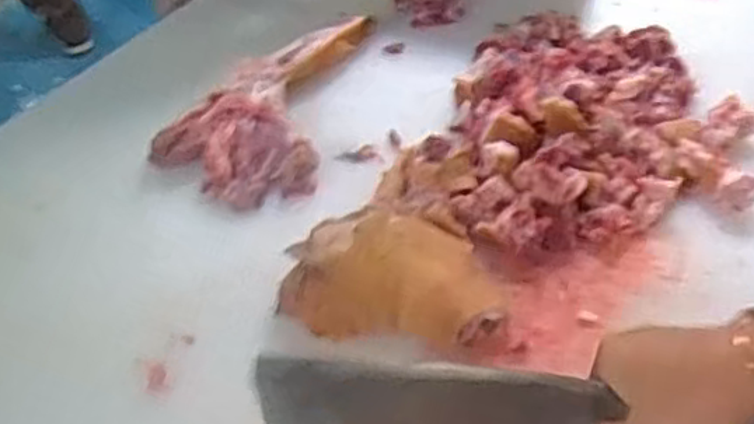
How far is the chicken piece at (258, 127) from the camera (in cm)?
85.1
